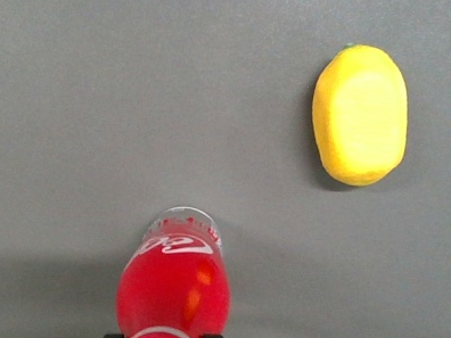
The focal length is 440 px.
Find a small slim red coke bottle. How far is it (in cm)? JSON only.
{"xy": [172, 298], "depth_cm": 16.6}
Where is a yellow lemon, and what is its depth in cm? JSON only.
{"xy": [359, 99], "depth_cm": 24.4}
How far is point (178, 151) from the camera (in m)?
0.295
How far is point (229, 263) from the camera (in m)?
0.307
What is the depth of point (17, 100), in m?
0.294
